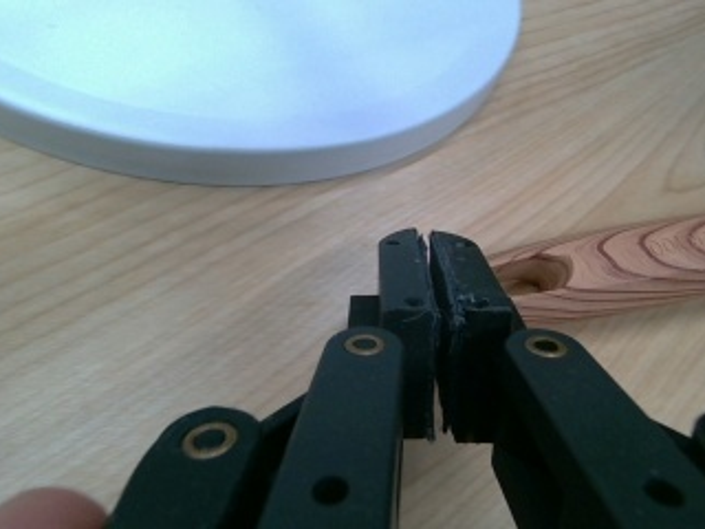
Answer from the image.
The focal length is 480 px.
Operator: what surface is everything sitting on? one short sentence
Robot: Everything is on a light wood-grain surface.
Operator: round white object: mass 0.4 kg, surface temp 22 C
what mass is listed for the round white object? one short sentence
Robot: The listed mass is 0.4 kg.
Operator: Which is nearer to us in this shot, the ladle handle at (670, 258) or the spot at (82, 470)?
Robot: the spot at (82, 470)
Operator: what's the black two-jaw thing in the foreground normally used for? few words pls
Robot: Gripping and picking up objects
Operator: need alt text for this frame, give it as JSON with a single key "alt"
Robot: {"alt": "Black gripper with closed jaws above a light wood-grain surface, near a round white object and a reddish-brown wooden piece"}
